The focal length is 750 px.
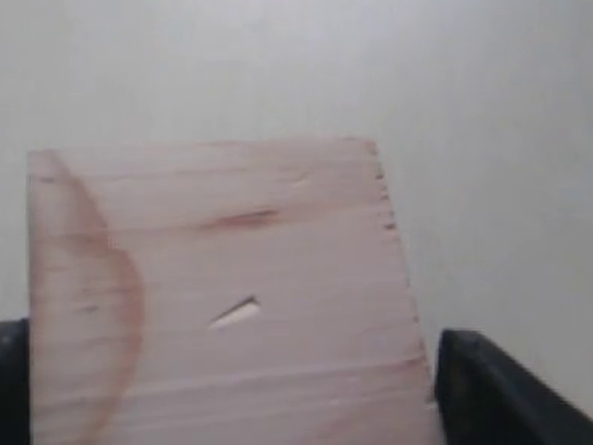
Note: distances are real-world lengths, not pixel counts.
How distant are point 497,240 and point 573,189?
37mm

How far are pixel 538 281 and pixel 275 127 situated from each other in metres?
0.112

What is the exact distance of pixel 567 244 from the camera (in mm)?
281

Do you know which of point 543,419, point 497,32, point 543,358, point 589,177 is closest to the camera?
point 543,419

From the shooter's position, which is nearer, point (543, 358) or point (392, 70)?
point (543, 358)

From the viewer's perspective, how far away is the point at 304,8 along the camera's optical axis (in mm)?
318

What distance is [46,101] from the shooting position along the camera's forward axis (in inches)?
11.65

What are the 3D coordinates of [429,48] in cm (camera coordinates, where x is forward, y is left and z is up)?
(31.2, -5.5, 7.2)

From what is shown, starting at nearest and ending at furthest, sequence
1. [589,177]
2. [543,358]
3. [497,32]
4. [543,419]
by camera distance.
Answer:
[543,419], [543,358], [589,177], [497,32]

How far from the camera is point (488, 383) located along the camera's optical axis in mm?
103

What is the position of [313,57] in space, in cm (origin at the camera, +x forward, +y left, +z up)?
(30.9, -0.7, 6.9)

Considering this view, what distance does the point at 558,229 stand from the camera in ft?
0.931

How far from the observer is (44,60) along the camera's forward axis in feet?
0.995

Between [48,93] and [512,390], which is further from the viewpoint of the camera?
[48,93]

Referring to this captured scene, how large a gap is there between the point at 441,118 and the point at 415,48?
0.112ft

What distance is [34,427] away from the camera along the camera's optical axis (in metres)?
0.110

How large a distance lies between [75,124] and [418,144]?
5.34 inches

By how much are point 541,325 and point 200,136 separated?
0.142 m

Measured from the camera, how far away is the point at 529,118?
0.301 metres

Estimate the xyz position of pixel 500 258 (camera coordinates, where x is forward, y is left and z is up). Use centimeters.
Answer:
(27.8, -7.3, -1.3)

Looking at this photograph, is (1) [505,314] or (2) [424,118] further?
(2) [424,118]

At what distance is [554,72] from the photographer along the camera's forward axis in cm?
31.0

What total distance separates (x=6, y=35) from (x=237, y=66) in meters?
0.099
